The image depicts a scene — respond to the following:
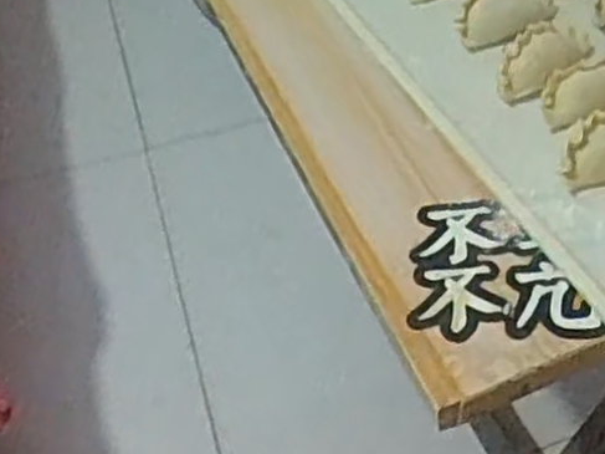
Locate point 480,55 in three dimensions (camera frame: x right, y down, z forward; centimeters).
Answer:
(8.9, -8.6, 45.0)

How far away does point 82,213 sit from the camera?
1.290m

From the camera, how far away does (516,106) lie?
42.0 cm

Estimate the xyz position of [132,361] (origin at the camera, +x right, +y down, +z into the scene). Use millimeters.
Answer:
(-192, 154, 1103)

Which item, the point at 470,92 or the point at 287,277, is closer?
the point at 470,92

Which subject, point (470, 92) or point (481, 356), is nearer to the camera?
point (481, 356)

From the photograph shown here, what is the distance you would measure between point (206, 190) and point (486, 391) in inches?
35.77

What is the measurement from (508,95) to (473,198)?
0.066m

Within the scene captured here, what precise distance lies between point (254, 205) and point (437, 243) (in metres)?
0.770

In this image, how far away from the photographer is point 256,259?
1.109 meters

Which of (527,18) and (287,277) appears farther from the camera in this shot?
(287,277)

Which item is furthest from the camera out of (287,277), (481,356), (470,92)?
(287,277)

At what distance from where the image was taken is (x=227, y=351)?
1084 millimetres

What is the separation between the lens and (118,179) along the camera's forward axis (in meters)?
1.320

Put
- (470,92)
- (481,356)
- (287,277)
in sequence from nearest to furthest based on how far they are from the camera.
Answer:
(481,356), (470,92), (287,277)

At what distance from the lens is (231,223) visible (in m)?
1.158

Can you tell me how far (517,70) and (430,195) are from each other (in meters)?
0.083

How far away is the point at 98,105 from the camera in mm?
1743

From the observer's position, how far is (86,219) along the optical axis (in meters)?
1.294

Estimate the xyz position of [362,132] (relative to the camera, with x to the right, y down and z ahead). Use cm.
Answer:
(2.8, -4.4, 42.4)

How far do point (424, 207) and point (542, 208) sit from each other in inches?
1.97

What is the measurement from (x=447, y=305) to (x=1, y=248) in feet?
2.742

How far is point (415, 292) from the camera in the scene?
355 millimetres
